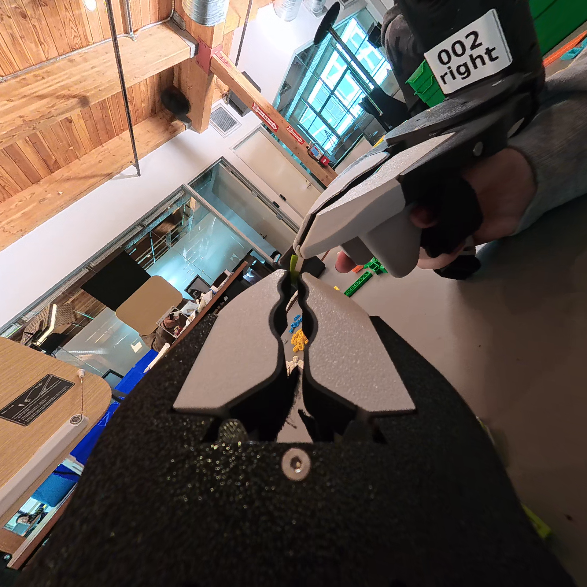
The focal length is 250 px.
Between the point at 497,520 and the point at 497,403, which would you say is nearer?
the point at 497,520

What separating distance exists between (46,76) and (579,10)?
3.74 metres

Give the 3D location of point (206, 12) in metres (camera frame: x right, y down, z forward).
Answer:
(-0.819, -2.634, 2.312)

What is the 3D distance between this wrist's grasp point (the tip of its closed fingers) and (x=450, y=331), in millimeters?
117

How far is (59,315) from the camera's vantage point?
4.474 ft

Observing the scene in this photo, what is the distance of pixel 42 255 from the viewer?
3.05m

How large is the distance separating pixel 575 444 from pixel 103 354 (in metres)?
4.07

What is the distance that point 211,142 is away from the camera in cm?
439.3

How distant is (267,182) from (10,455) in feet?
16.72

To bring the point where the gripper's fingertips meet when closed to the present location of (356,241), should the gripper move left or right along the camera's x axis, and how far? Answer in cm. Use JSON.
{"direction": "right", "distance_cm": 4.3}

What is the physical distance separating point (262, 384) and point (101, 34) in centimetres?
415.8

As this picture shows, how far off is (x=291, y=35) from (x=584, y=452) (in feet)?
18.89

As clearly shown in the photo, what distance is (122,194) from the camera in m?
3.59

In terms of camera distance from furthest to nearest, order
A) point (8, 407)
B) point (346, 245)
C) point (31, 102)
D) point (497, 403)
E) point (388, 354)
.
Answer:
point (31, 102) > point (8, 407) > point (346, 245) > point (497, 403) > point (388, 354)

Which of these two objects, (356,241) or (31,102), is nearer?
(356,241)

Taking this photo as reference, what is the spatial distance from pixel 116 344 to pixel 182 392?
3.99 metres

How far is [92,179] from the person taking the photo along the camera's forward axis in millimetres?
3390

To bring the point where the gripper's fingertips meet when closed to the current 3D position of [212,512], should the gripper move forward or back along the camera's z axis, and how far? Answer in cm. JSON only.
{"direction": "back", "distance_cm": 10.0}

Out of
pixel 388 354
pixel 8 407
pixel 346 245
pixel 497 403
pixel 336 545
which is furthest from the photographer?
pixel 8 407

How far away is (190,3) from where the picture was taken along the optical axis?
2.25 m

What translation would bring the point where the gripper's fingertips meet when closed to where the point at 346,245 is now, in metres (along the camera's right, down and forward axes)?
(0.035, -0.023, 0.024)

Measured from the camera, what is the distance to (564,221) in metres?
0.16

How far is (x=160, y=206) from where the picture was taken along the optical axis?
12.681 feet

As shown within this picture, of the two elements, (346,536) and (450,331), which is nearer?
(346,536)

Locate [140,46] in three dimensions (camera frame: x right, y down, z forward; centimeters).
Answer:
(-172.6, -279.6, 278.3)

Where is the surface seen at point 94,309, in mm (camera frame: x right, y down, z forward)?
(-2827, 228, 3496)

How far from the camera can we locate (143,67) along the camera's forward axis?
275.7cm
